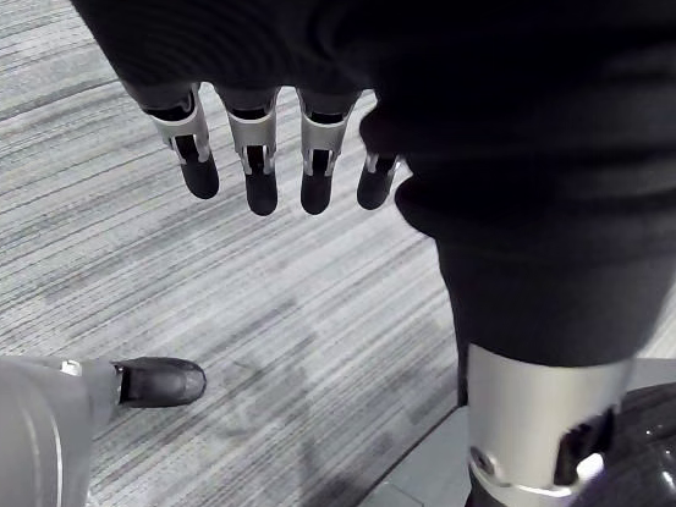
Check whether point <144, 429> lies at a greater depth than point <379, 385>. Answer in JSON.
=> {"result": false}
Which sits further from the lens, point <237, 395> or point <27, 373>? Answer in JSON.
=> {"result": "point <237, 395>"}
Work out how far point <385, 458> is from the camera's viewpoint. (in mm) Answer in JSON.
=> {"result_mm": 596}
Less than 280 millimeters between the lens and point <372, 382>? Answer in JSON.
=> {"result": false}
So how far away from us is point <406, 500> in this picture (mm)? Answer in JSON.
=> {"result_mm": 542}
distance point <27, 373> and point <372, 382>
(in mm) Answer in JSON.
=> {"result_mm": 481}
